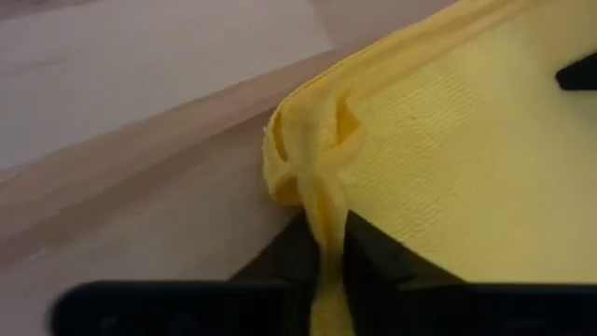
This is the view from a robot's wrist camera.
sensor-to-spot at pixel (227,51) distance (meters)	0.106
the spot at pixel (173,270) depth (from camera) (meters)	0.092
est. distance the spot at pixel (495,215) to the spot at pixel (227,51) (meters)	0.125
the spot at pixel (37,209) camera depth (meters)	0.084
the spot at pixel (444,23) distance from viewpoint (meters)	0.128
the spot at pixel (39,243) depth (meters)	0.083
